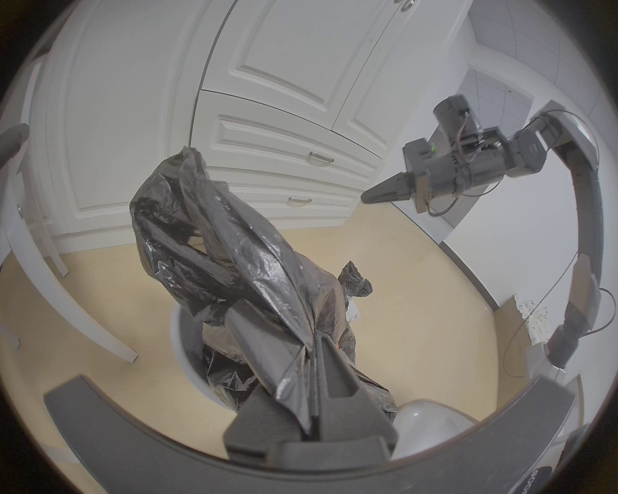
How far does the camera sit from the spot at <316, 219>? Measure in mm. 813
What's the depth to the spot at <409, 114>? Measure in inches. 22.0
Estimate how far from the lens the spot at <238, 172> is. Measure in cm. 43.2
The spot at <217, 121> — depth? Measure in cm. 29.8
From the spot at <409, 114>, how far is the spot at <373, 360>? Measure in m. 1.002
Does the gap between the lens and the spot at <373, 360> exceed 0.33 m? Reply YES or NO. YES
